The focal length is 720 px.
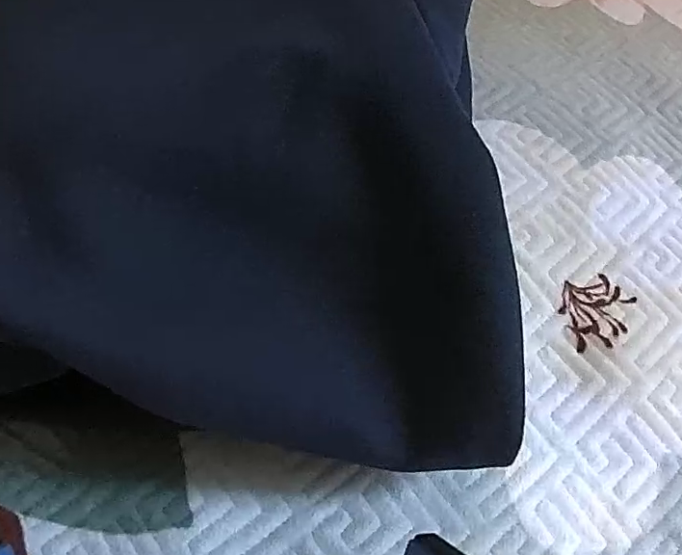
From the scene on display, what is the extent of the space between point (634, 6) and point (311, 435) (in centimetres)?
35.5

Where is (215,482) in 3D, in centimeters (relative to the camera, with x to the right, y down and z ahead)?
(-4.3, 7.1, 24.0)

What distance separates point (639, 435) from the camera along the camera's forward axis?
0.26m

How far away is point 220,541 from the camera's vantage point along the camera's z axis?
0.751 ft

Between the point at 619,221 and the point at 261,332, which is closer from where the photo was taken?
the point at 261,332

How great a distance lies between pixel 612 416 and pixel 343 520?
111 mm

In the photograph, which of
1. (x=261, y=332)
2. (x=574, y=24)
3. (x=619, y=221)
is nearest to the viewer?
(x=261, y=332)

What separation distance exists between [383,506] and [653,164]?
0.711 ft

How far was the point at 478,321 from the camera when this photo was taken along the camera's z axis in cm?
22.0

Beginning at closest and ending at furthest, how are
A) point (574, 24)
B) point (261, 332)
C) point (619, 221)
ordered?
point (261, 332) → point (619, 221) → point (574, 24)

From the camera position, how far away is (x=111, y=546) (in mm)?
226

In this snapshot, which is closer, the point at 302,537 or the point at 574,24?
the point at 302,537

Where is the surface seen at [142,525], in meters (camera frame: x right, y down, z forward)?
(-0.067, 0.085, 0.230)

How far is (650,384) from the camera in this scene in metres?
0.27

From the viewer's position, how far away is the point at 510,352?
0.718 feet

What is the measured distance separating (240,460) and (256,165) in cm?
10.1

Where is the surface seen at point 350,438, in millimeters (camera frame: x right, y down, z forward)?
(3, 48, 213)

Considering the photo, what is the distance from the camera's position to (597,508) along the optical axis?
0.790 feet

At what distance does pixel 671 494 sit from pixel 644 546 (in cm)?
2.4

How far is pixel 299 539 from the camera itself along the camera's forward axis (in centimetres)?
23.0

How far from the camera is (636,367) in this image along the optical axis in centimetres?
27.3

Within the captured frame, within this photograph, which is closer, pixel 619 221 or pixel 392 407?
pixel 392 407
